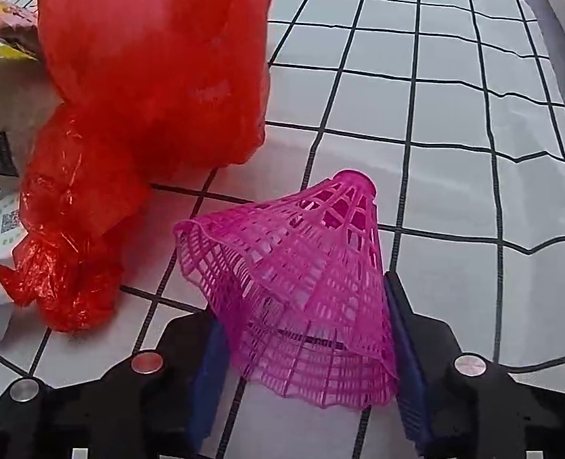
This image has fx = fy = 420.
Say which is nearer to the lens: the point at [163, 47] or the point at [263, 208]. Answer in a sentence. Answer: The point at [163, 47] and the point at [263, 208] differ in depth, and the closer of them is the point at [163, 47].
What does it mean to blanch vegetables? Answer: Boil briefly, then chill in ice water
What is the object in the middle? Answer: It is a pink shuttlecock.
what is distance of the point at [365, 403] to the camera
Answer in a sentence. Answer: The distance between the lens and the point at [365, 403] is 4.5 inches.
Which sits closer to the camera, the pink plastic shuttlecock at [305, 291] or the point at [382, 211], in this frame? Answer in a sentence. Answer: Weighing the pink plastic shuttlecock at [305, 291] against the point at [382, 211] for camera distance, the nearer is the pink plastic shuttlecock at [305, 291].
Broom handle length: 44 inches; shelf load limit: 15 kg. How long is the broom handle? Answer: 44 inches
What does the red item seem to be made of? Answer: Thin, shiny plastic
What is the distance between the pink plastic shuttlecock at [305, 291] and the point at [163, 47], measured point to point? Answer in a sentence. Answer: A straight line from the pink plastic shuttlecock at [305, 291] to the point at [163, 47] would be 2.7 inches long.
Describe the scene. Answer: A robot's gripper reaches toward an object with a netted skirt on a white cloth with a dark grid pattern. Shiny red plastic and some other partly visible items sit at the left.
